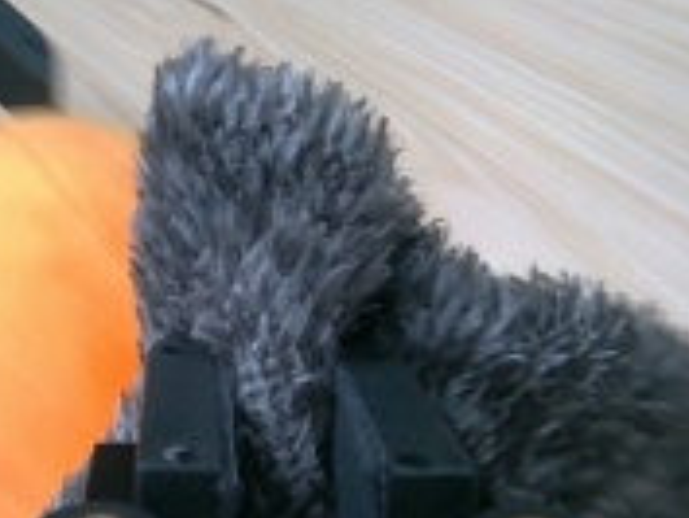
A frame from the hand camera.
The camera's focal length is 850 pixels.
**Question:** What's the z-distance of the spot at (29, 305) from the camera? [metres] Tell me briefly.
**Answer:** Depth: 0.125 m.

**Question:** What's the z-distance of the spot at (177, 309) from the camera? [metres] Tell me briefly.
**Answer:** Depth: 0.097 m.

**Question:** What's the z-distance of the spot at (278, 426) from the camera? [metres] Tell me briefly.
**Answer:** Depth: 0.088 m.

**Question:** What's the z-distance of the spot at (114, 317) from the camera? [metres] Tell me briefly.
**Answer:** Depth: 0.125 m.

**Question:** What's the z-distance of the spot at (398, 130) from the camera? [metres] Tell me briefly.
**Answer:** Depth: 0.329 m.

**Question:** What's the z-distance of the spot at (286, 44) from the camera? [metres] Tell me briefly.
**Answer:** Depth: 0.389 m.

